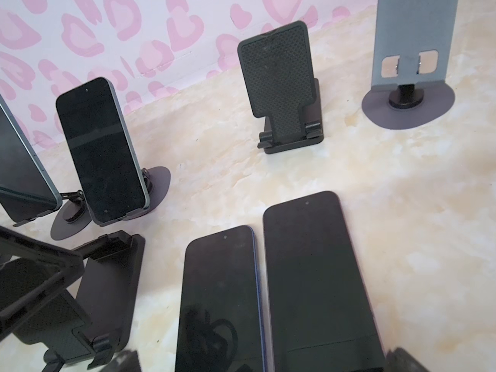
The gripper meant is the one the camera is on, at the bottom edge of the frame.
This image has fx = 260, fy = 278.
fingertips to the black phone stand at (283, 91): 0.241 m
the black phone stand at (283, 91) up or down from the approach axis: up
